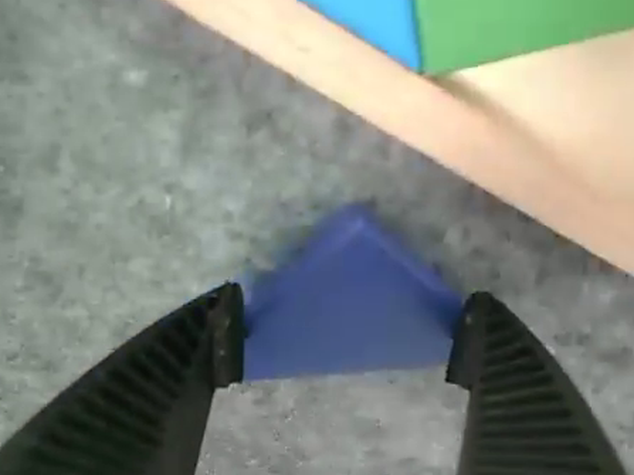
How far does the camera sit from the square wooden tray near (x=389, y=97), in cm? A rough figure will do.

10 cm

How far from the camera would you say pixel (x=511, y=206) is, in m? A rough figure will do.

0.12 m

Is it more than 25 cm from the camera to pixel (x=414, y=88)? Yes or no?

no

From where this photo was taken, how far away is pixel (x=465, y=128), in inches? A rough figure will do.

4 in

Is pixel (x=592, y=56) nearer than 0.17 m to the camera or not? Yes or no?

yes

